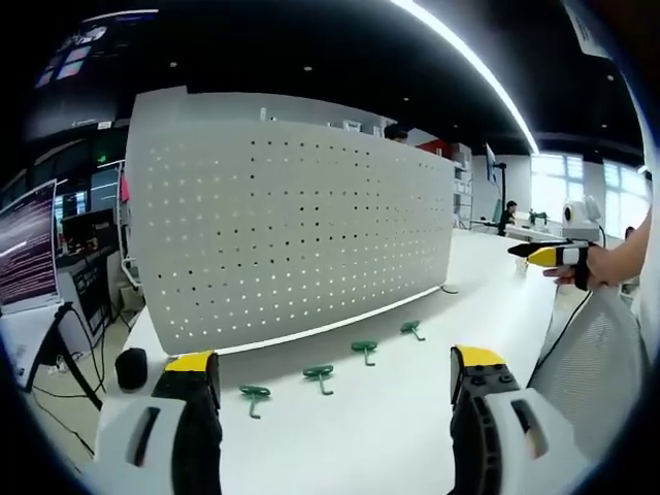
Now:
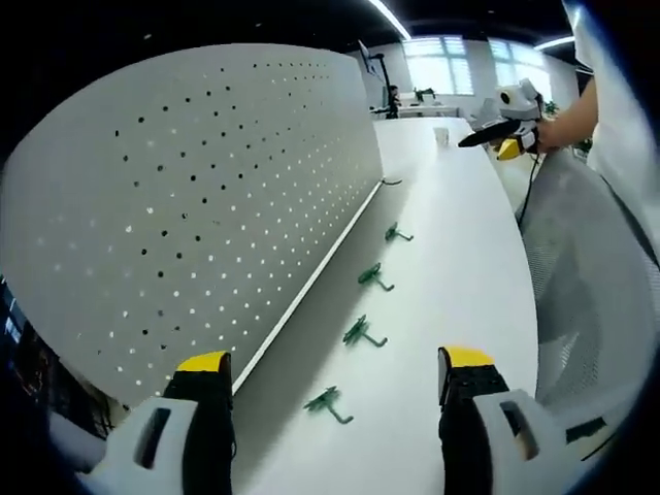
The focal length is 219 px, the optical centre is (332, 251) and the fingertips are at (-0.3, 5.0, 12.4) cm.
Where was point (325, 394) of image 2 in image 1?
[261, 393]
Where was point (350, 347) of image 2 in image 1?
[305, 381]
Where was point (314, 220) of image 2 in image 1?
[360, 283]
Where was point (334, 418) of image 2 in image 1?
[249, 409]
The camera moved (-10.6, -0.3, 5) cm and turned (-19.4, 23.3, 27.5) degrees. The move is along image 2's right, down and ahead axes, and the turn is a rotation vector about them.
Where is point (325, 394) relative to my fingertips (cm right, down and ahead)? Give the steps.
Match in image 1: (261, 393)
Lens distortion: large, but it has little effect on this depth
With the camera's turn undone = (261, 393) rotated by (19.4, -23.3, -27.5) degrees = (232, 355)
Parallax in x = 232 - 325 = -93 px
Pixels from centre = 232 - 332 = -100 px
Depth = (focal length × move right - pixels from centre × move ahead) / parallax = (219 × (-10.6) - (-100) × 5) / (-93) = (-2321.4 - (-500)) / (-93) = -1821.4 / (-93) = 19.6 cm
Right of the camera ≈ -0.8 cm
Down from the camera ≈ 15.1 cm
From the fingertips = (right, down, depth) - fingertips = (-0.8, 15.1, 19.6) - (-0.3, 5.0, 12.4) = (-0.5, 10.1, 7.2) cm
Between the fingers? no
